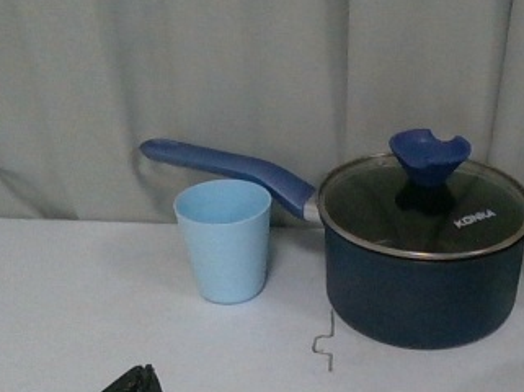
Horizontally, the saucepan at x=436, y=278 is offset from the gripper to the right.
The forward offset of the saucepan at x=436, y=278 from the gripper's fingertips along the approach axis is 30 cm.
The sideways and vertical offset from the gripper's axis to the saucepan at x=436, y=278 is 5 cm to the right and 19 cm down.
